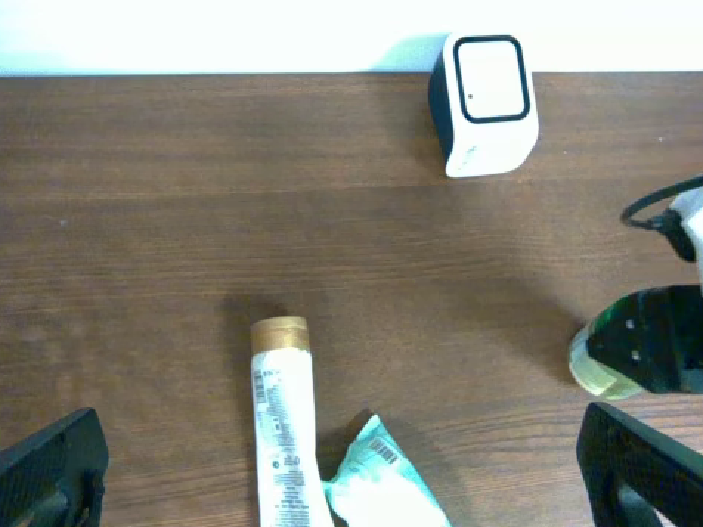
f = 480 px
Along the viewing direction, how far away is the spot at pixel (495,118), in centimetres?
46.0 cm.

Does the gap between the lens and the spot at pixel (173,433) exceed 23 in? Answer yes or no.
No.

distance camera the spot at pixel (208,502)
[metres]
0.373 m.

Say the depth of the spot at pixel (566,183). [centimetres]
52.8 cm.

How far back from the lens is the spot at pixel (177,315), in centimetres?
42.1 cm.

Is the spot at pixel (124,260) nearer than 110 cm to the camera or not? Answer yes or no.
Yes.

